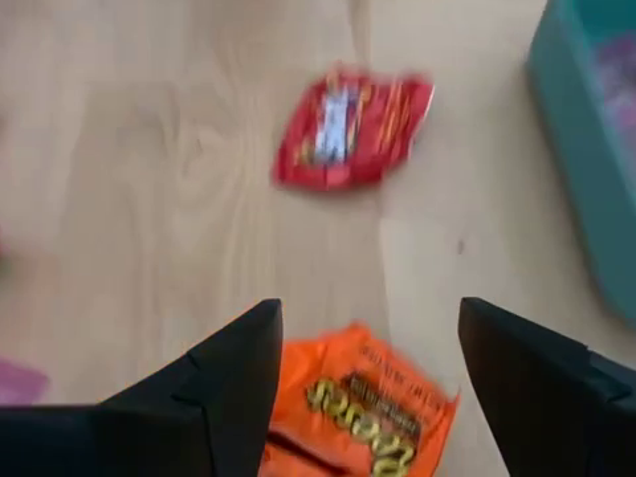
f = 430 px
[request] What's the distance to the surface at (273, 248) from the camera position? Reply in plain English.
[reply] The range from the camera to the surface at (273, 248) is 0.191 meters.
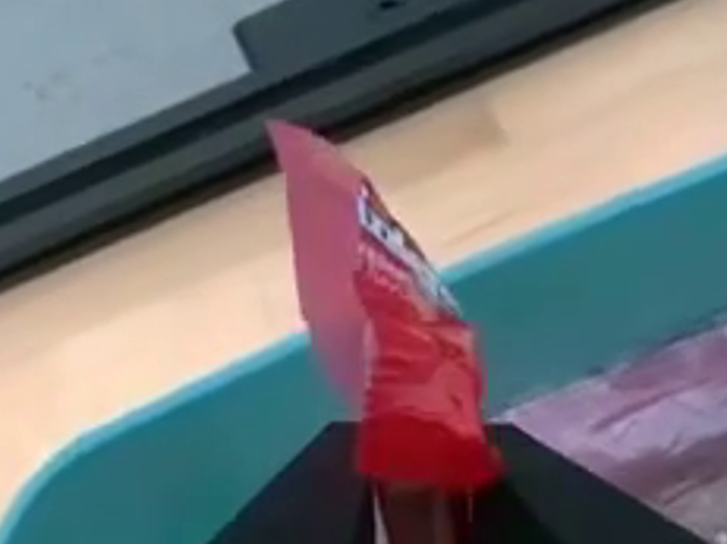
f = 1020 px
[request] What's the distance to the surface at (555, 532) from the camera position? Reply in plain English.
[reply] The range from the camera to the surface at (555, 532) is 0.079 meters.
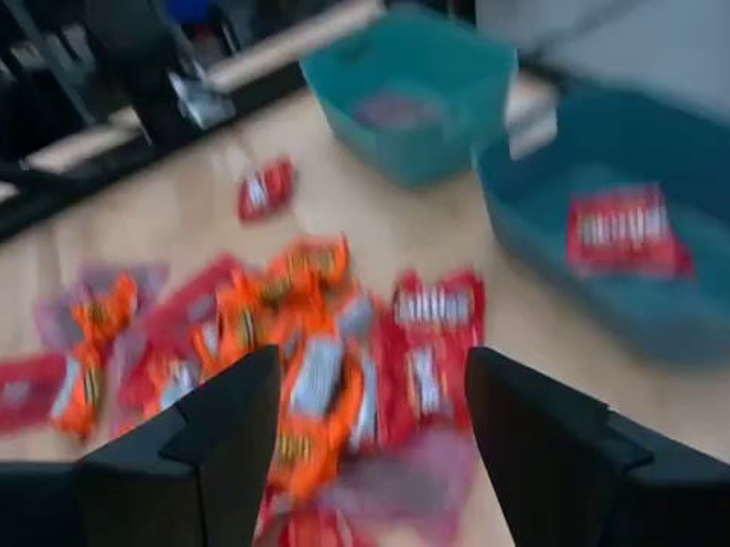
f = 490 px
[request] What's the distance to the surface at (297, 73) from the camera position? Reply in plain English.
[reply] The range from the camera to the surface at (297, 73) is 0.655 meters.
